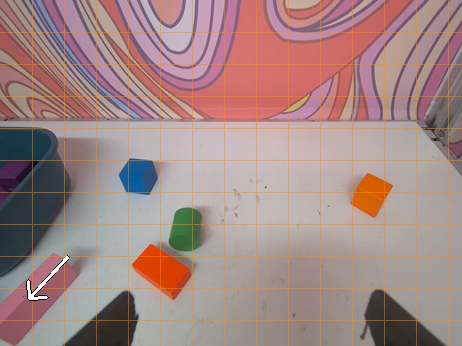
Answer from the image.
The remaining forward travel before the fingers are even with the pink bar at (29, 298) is 7.1 centimetres.
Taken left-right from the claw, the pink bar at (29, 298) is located 18.1 centimetres left.
